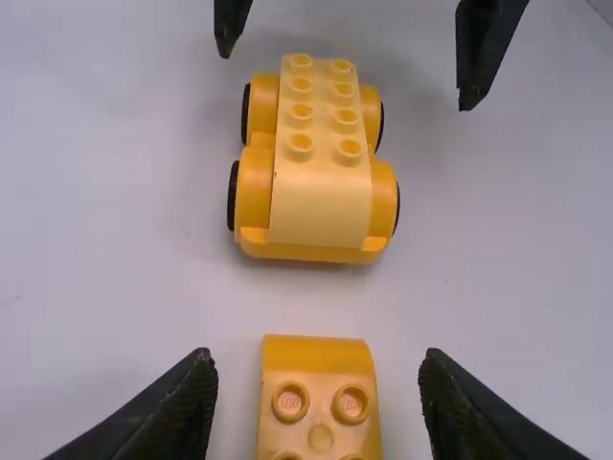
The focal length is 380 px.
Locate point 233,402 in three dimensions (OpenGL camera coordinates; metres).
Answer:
(-0.025, -0.052, -0.114)

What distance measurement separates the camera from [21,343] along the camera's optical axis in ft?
0.37

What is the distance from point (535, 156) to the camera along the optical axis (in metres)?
0.21

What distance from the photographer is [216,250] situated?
0.14m

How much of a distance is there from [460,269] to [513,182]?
0.07 meters

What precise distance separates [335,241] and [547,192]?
0.14 meters

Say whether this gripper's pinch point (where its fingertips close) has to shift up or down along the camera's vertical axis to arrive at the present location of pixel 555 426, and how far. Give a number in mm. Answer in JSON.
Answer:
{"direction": "down", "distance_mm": 31}

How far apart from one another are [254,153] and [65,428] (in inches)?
3.89

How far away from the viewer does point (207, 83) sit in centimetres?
19.9

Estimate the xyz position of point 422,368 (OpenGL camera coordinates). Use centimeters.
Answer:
(2.7, -3.4, -9.4)

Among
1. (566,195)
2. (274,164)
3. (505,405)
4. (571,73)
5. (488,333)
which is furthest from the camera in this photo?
(571,73)

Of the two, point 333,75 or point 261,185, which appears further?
point 333,75

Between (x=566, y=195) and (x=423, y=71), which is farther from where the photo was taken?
(x=423, y=71)

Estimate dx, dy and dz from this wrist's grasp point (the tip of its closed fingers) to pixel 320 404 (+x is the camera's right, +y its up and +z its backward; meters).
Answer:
(0.001, -0.010, -0.002)

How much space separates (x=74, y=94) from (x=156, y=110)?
0.04 metres

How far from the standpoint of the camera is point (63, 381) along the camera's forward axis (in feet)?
0.36

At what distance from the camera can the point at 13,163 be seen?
151mm

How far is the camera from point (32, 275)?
0.414 ft

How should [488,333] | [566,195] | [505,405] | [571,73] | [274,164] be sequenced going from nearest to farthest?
1. [505,405]
2. [274,164]
3. [488,333]
4. [566,195]
5. [571,73]

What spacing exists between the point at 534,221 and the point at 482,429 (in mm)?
147

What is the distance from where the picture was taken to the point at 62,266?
130 mm

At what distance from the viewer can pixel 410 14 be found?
0.29m

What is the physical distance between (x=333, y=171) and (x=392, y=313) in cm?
5.8

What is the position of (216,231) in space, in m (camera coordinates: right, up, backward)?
(-0.039, 0.001, -0.148)

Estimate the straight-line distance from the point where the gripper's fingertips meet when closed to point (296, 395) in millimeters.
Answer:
10

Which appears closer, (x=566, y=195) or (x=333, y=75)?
(x=333, y=75)

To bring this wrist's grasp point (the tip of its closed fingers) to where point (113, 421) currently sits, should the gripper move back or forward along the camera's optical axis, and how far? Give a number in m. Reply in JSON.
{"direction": "back", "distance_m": 0.036}
